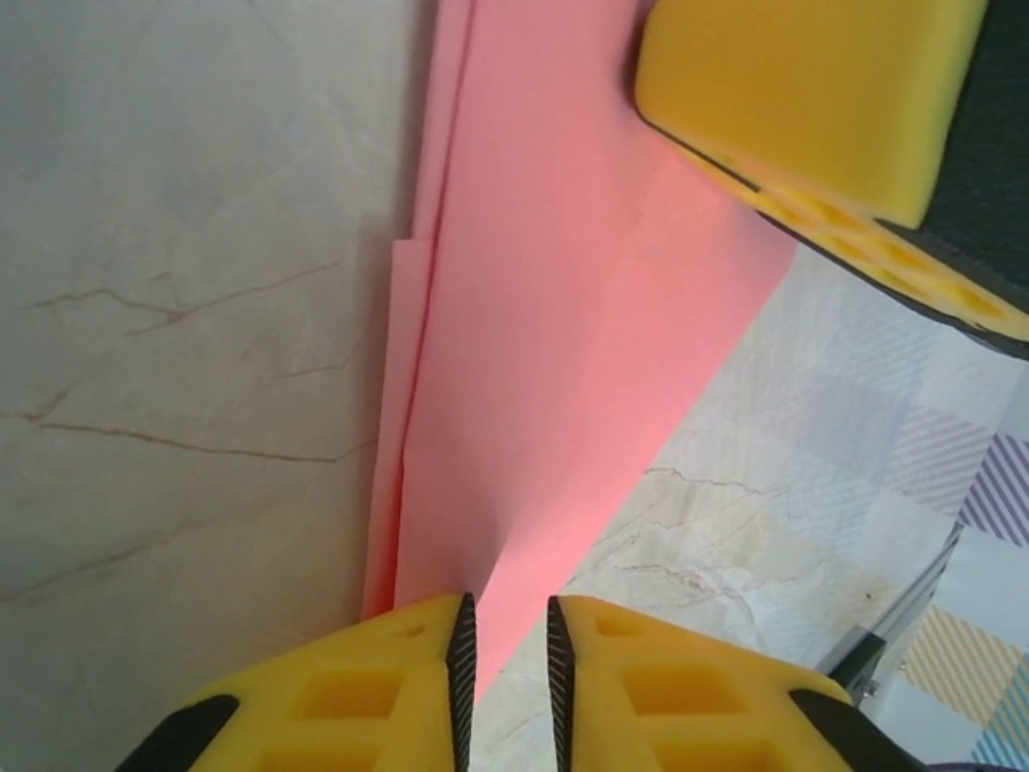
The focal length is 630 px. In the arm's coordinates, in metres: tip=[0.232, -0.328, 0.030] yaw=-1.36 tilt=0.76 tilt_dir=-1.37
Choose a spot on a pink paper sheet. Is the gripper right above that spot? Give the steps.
Pink paper sheet: at (581, 282)
Where the gripper would land: (461, 587)
Error right in the picture ≈ 0.025 m
Error up in the picture ≈ 0.045 m
Picture right, in the arm's axes = (cos(yaw), sin(yaw)) = (cos(-1.36), sin(-1.36)) = (0.209, -0.978)
Picture up, in the arm's axes = (-sin(yaw), cos(yaw)) = (0.978, 0.209)
Move = error right · picture right + error up · picture up = 0.025 · (0.209, -0.978) + 0.045 · (0.978, 0.209) = (0.049, -0.015) m
New position = tip + move = (0.232, -0.328) + (0.049, -0.015) = (0.281, -0.343) m
Length of the move = √(0.049² + (-0.015)²) = 0.051 m
Lined up (within 0.02 m)? 0.051 ≥ 0.02, so no
